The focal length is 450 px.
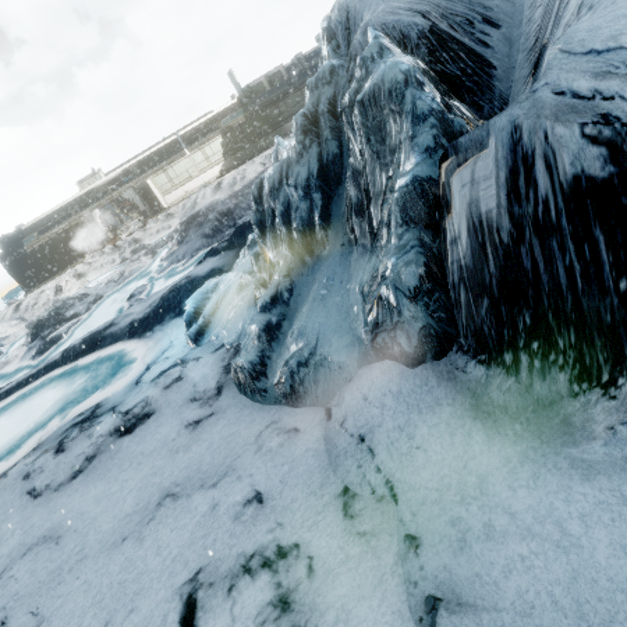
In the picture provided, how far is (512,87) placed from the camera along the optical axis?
701 centimetres

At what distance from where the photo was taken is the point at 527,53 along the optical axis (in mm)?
6888

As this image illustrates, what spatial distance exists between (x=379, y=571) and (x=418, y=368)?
2450mm

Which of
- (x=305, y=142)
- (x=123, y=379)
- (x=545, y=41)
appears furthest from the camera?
(x=123, y=379)

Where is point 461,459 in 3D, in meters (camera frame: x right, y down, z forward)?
(1.59, 1.57, 4.83)

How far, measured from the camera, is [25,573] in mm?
7155

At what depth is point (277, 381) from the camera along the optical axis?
7.73m

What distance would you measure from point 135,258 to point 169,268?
7.01 m

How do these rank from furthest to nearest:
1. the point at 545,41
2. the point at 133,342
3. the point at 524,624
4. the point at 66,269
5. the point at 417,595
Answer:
the point at 66,269 > the point at 133,342 > the point at 545,41 > the point at 417,595 > the point at 524,624

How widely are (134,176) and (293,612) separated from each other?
4752 cm

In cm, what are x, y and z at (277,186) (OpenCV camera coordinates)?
(-70, -243, 857)

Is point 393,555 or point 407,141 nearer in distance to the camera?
point 393,555

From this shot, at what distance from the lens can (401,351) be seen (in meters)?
5.91

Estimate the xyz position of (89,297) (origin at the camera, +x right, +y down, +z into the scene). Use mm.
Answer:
(-12925, -901, 25191)

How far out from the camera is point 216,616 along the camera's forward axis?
4.78m

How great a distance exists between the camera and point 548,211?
3.75 meters

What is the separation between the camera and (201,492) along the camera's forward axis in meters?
6.84

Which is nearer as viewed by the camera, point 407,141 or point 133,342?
point 407,141

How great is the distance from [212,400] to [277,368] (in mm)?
2002

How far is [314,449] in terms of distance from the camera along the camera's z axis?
6486 millimetres

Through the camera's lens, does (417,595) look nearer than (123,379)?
Yes

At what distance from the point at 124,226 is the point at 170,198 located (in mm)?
8890

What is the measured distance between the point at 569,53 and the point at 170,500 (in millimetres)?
7513
